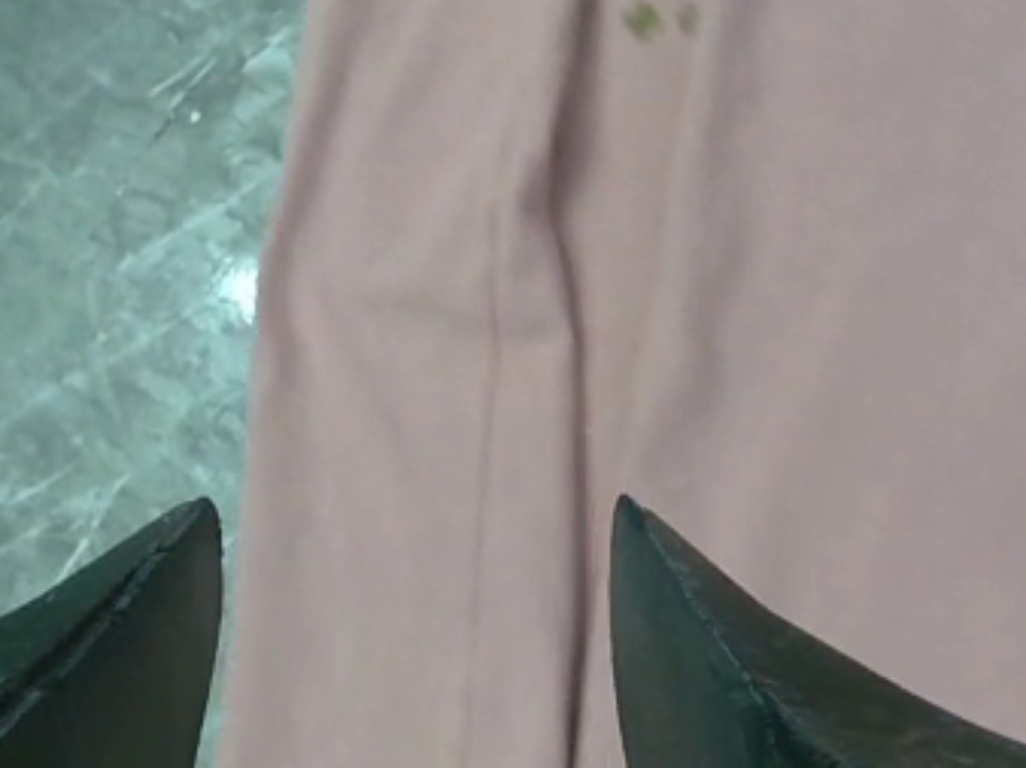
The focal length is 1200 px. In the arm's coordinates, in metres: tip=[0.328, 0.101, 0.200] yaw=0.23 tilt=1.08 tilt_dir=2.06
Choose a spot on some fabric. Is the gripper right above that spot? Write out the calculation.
Fabric: at (736, 65)
Going straight down, the gripper lands at: (740, 549)
Error right in the image ~ 0.004 m
Error up in the image ~ 0.132 m
Image right, in the arm's axes = (cos(yaw), sin(yaw)) = (cos(0.23), sin(0.23)) = (0.974, 0.228)
Image up, in the arm's axes = (-sin(yaw), cos(yaw)) = (-0.228, 0.974)
Move = error right * image right + error up * image up = 0.004 * (0.974, 0.228) + 0.132 * (-0.228, 0.974) = (-0.026, 0.129) m
Target = tip + move = (0.328, 0.101) + (-0.026, 0.129) = (0.302, 0.230) m
Length of the move = sqrt((-0.026)**2 + 0.129**2) = 0.132 m
Lined up (within 0.02 m)? 0.132 >= 0.02, so no
